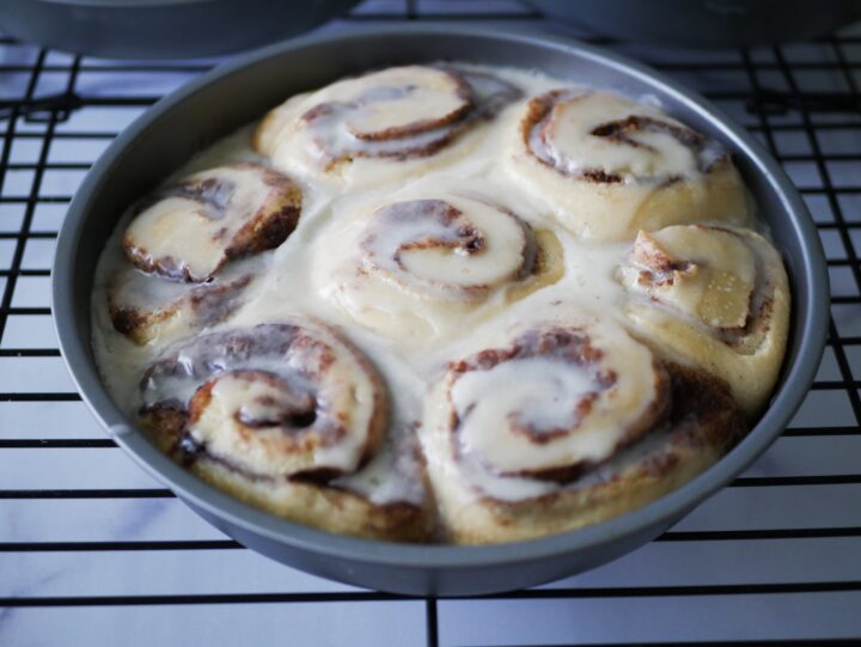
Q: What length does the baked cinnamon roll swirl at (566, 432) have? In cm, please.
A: 8.6 cm
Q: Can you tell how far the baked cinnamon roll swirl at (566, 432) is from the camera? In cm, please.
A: 46.8 cm
